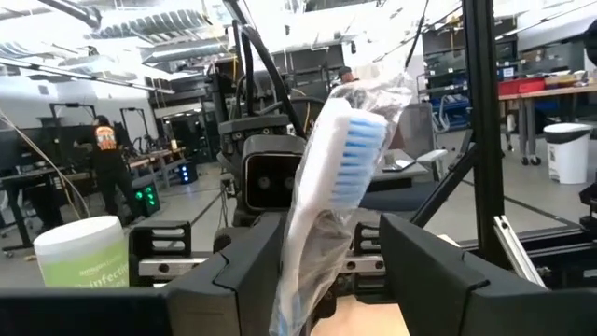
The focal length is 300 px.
Q1. Move the end effector until it points at the toothbrush — how far in each direction, sideways and vertical, in metres?
A1. 0.003 m right and 0.039 m up.

